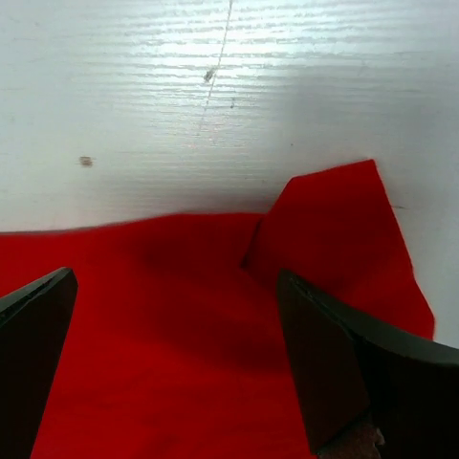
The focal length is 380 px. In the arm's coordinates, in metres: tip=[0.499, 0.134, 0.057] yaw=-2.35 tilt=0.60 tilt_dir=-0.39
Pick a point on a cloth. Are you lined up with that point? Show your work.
Cloth: at (173, 370)
Where the gripper would land if it went straight down: (197, 245)
Error right in the image ≈ -0.012 m
Error up in the image ≈ -0.073 m
Image right, in the arm's axes = (cos(yaw), sin(yaw)) = (cos(-2.35), sin(-2.35)) = (-0.703, -0.711)
Image up, in the arm's axes = (-sin(yaw), cos(yaw)) = (0.711, -0.703)
Move = error right * image right + error up * image up = -0.012 * (-0.703, -0.711) + (-0.073) * (0.711, -0.703) = (-0.043, 0.060) m
New position = tip + move = (0.499, 0.134) + (-0.043, 0.060) = (0.456, 0.194) m
Length of the move = sqrt((-0.043)^2 + 0.060^2) = 0.074 m
Lined up (within 0.02 m)? 0.074 >= 0.02, so no
